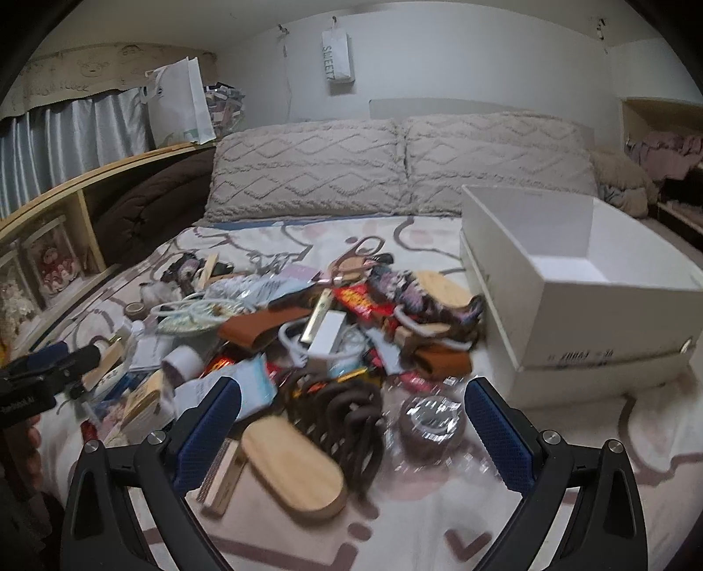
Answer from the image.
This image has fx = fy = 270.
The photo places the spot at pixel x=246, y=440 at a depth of 16.2cm.
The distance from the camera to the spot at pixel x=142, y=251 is 57.2cm.
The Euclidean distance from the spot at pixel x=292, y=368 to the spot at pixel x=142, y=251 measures 69.0cm.
